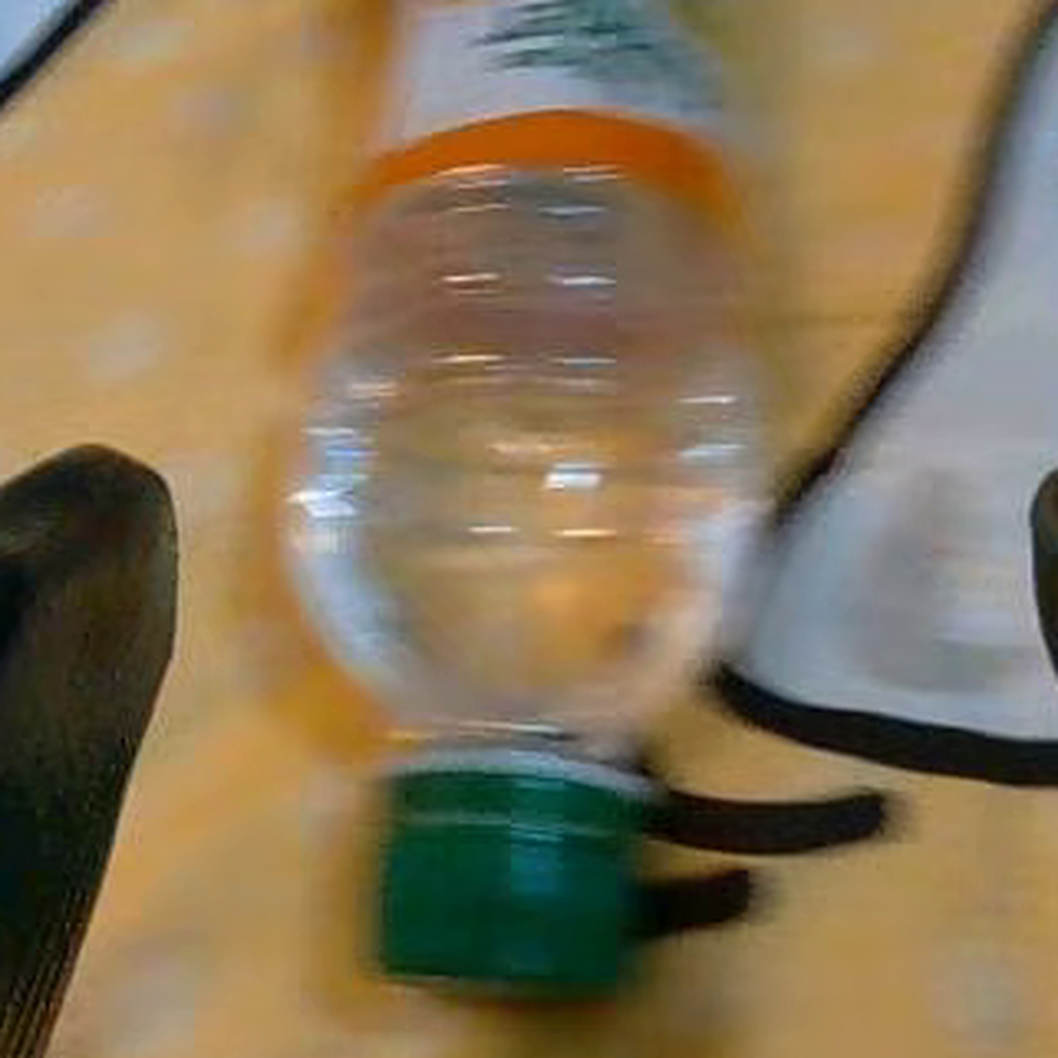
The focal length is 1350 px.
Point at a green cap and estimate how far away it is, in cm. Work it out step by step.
Location: (505, 878)
Endpoints: (373, 857), (636, 875)
Span in the image = sqrt((636 - 373)^2 + (875 - 857)^2) = 264 px
Real span: about 2.8 cm
Depth = focal length * real span / span in the image = 1350 * 2.8 / 264 = 14.3 cm
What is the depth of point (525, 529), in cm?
15.9
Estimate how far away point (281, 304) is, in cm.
19.7
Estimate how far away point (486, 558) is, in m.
0.159
